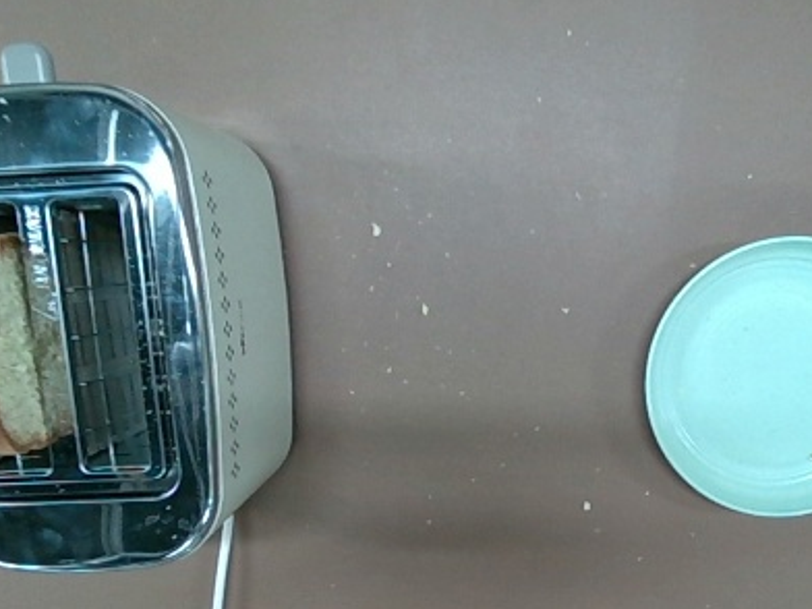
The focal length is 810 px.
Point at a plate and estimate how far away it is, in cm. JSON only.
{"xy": [790, 353], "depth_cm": 57.3}
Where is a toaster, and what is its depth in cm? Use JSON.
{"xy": [139, 210], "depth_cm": 38.9}
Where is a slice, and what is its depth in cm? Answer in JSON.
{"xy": [3, 363], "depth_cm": 37.1}
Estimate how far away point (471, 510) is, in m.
0.604
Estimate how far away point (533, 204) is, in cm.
56.4
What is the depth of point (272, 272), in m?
0.531
